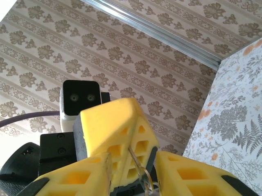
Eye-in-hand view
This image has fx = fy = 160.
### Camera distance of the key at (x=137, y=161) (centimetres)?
9.9 cm.

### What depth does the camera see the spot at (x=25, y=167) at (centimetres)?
18.1 cm.

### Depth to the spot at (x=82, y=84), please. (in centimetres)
18.3 cm.

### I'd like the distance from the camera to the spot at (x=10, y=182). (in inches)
6.9 in.

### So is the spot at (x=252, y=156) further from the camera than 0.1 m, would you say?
Yes.

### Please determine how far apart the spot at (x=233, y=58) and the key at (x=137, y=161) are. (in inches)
25.2 in.

